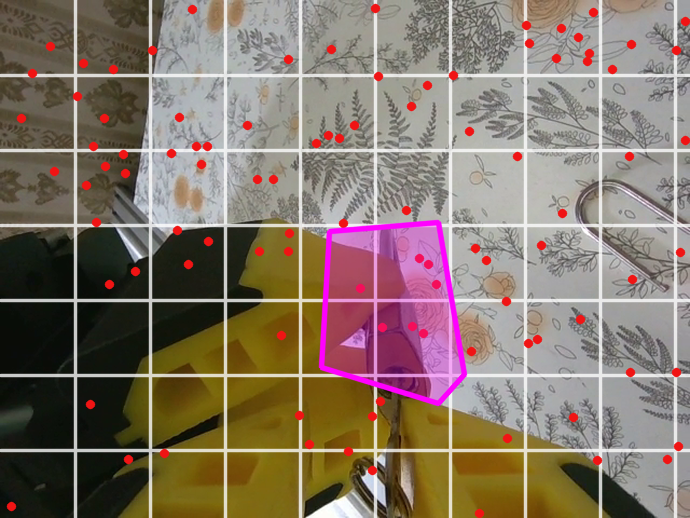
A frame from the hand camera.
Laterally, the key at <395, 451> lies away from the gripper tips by 0.4 inches to the right.
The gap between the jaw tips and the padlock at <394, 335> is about 0.8 inches.
